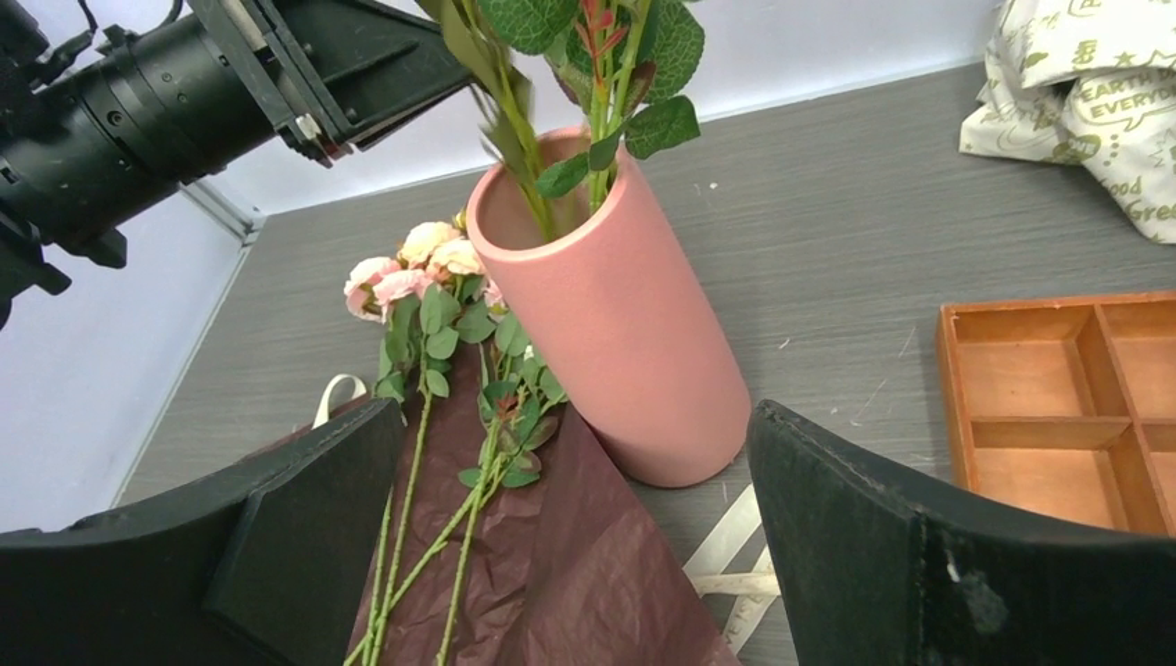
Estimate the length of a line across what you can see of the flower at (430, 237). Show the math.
Actual size ≈ 6.7 cm
Edge pixels: (402, 261), (446, 224)
Size in the image = √((446 - 402)² + (261 - 224)²) = 57 px
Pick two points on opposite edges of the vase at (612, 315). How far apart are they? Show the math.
Actual size ≈ 9.6 cm
Edge pixels: (539, 353), (694, 274)
Size in the image = √((694 - 539)² + (353 - 274)²) = 174 px
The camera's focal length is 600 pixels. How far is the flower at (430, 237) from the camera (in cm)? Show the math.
Depth = focal length × actual size / size in the image = 600 × 6.7 / 57 = 70.5 cm
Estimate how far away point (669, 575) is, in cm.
33.2
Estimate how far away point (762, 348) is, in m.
0.510
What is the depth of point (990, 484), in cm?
39.2
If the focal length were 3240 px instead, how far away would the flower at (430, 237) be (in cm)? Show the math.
Depth = focal length × actual size / size in the image = 3240 × 6.7 / 57 = 380.8 cm
